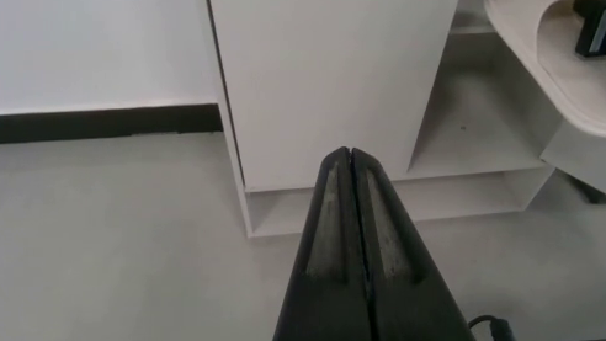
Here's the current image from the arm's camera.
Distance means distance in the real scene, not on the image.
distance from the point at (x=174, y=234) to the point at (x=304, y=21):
37.4 cm
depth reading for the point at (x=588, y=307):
52.3 cm
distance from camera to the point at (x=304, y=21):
36.4 cm
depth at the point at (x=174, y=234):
59.3 cm
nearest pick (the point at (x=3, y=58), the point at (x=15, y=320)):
the point at (x=15, y=320)
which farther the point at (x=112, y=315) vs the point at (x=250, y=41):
the point at (x=112, y=315)
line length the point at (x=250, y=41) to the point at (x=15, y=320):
46.1 cm
